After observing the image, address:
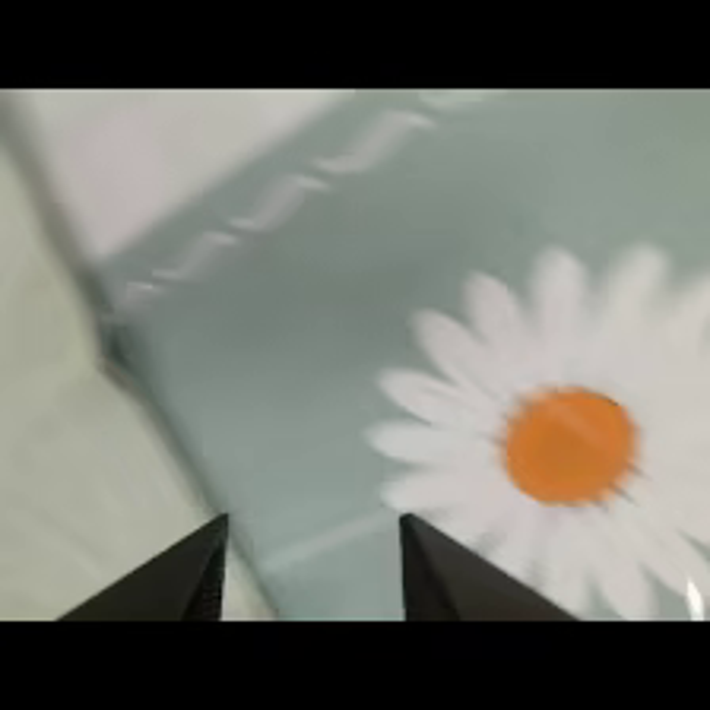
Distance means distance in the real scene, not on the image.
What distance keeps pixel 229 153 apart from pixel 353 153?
0.05 metres

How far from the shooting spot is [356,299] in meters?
0.25

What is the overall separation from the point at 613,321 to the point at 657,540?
72mm

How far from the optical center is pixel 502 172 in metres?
0.22

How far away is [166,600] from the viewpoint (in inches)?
5.41

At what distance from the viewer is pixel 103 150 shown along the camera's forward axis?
0.902 ft

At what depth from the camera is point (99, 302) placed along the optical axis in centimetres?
29.4

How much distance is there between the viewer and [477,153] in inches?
8.77

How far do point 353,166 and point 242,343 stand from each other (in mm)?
77

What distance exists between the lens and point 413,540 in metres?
0.18

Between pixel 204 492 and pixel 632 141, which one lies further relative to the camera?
pixel 204 492

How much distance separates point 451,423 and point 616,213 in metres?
0.08

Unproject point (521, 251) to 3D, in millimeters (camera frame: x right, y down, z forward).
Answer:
(66, -44, 225)

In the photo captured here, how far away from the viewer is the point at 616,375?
0.22m

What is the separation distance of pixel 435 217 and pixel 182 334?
0.354 feet

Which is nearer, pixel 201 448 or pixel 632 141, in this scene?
pixel 632 141

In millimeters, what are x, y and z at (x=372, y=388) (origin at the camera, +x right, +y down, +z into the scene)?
(23, -2, 256)

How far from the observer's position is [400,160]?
0.762ft

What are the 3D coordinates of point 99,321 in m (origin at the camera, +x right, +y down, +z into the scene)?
(-0.085, -0.030, 0.296)

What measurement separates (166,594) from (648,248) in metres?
0.17

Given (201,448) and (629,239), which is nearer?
(629,239)
